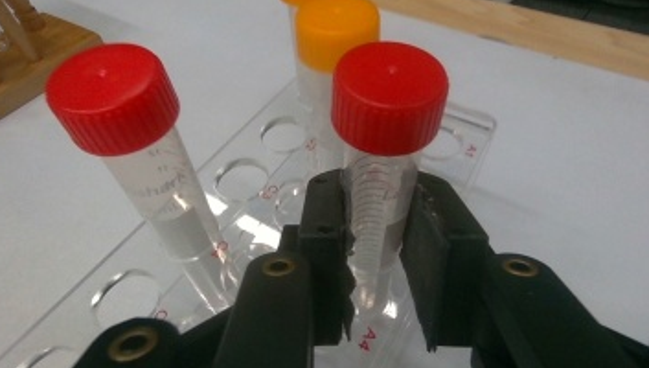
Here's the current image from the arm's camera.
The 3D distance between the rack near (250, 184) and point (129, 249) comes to 7 centimetres.
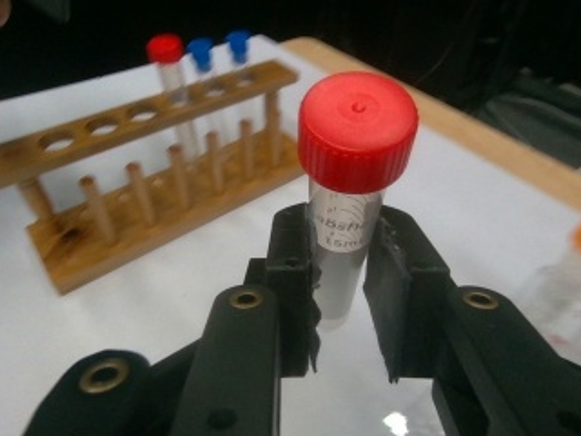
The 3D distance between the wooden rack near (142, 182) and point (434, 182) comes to 26 centimetres.
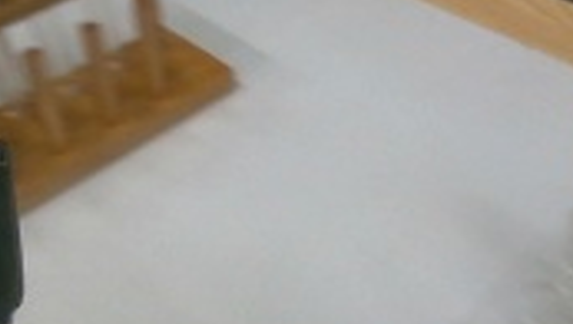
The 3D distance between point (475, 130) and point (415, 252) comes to 9 centimetres.
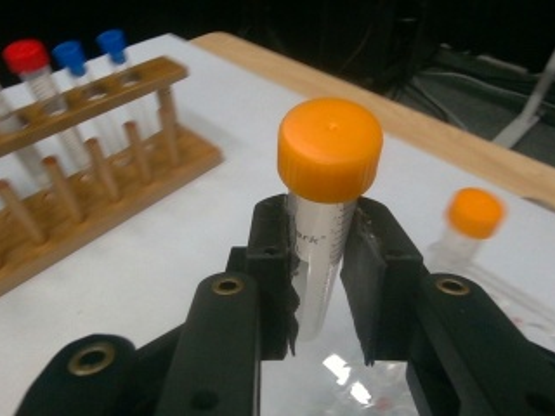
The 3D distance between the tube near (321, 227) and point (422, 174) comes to 31 centimetres.
